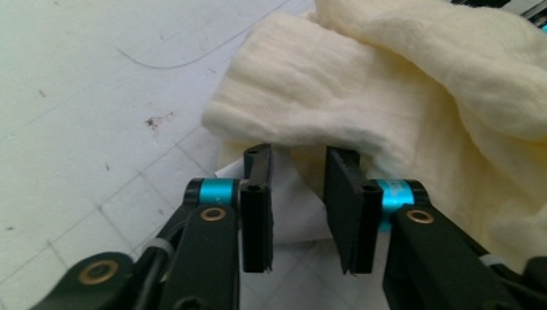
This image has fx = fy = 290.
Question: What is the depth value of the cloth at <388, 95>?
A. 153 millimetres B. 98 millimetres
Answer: B

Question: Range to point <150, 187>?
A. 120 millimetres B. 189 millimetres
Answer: A

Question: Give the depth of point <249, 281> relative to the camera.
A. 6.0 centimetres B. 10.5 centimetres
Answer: B

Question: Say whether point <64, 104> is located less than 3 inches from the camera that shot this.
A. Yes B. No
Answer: B

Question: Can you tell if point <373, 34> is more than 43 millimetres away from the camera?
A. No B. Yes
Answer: B

